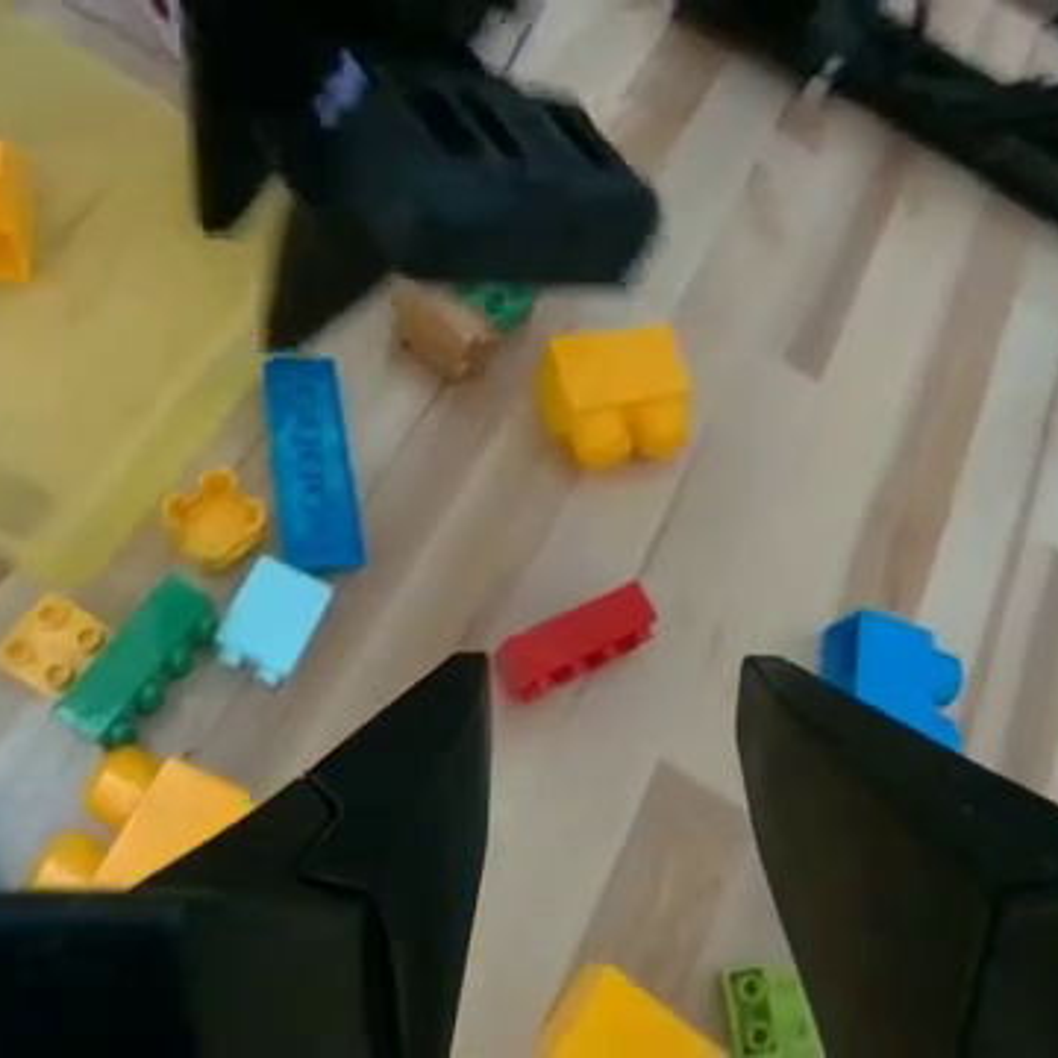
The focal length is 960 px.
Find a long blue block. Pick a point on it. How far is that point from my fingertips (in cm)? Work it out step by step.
Where the fingertips would meet: pixel (626, 704), depth ≈ 11.0 cm
Long blue block: pixel (312, 471), depth ≈ 40.0 cm
Forward = object depth - fingertip depth = 40.0 - 11.0 = 29.0 cm
Right of the fingertips ≈ -10.4 cm
Down from the fingertips ≈ -4.7 cm
Distance = √(forward² + right² + down²) = √(29.0² + (-10.4)² + (-4.7)²) = 31.2 cm
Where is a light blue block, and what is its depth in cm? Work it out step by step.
Location: (280, 603)
Edges: (250, 663), (296, 571)
Size in pixels = √((296 - 250)² + (663 - 571)²) = 103 px
Actual size ≈ 4.0 cm
Distance from the camera = focal length · actual size / size in pixels = 960 · 4.0 / 103 = 37.3 cm
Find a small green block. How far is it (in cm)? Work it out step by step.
Location: (151, 656)
Edges: (84, 734), (201, 594)
Size in pixels = √((201 - 84)² + (734 - 594)²) = 182 px
Actual size ≈ 6.2 cm
Distance from the camera = focal length · actual size / size in pixels = 960 · 6.2 / 182 = 32.7 cm
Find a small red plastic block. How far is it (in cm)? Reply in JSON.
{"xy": [595, 633], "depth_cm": 38.6}
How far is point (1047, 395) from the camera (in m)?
0.548
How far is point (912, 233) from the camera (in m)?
0.570
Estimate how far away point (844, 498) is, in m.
0.481
